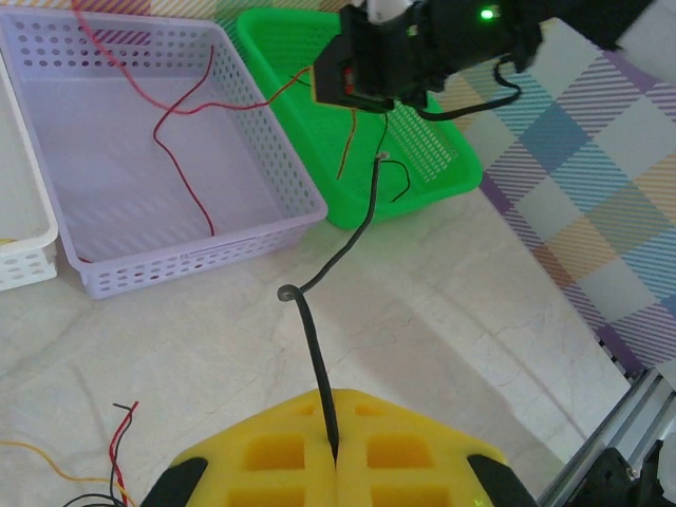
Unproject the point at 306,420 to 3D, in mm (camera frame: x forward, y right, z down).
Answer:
(75, -5, 30)

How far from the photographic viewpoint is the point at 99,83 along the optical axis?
0.53 m

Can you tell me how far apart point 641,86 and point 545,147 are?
15.5 cm

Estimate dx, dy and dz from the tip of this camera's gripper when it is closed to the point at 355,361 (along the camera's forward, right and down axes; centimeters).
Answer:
(37.7, 2.6, 8.6)

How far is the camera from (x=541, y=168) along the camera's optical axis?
727 mm

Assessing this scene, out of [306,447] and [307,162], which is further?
[307,162]

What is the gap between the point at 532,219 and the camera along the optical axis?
0.77m

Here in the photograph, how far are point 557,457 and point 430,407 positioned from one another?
0.18 m

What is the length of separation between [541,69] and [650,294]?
403mm

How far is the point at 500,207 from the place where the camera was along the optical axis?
0.81m

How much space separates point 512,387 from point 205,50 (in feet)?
2.03

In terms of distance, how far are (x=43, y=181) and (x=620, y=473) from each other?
0.72 m

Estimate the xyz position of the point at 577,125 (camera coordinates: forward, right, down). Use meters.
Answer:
(0.664, 0.396, -0.210)

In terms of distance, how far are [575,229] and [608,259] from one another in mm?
71

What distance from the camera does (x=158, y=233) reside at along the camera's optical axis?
0.46 meters

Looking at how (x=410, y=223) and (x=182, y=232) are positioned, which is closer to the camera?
(x=182, y=232)

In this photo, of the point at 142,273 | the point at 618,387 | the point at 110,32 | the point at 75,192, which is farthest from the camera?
the point at 618,387

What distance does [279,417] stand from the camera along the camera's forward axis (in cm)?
7.6

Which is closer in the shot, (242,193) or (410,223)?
(242,193)

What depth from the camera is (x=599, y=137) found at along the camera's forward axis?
64.5 cm

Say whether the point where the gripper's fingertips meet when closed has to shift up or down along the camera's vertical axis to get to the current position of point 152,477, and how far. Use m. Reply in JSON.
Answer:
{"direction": "down", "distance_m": 0.150}

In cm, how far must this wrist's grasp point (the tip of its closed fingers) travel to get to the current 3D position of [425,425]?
2.6

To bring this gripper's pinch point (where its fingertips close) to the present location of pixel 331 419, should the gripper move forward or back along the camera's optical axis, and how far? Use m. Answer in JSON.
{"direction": "back", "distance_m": 0.019}

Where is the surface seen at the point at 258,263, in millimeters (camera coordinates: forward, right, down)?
(488, -87, 10)

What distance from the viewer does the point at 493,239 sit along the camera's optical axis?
0.69 meters

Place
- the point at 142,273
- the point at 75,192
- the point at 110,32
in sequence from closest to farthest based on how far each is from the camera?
the point at 142,273, the point at 75,192, the point at 110,32

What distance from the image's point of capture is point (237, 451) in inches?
2.59
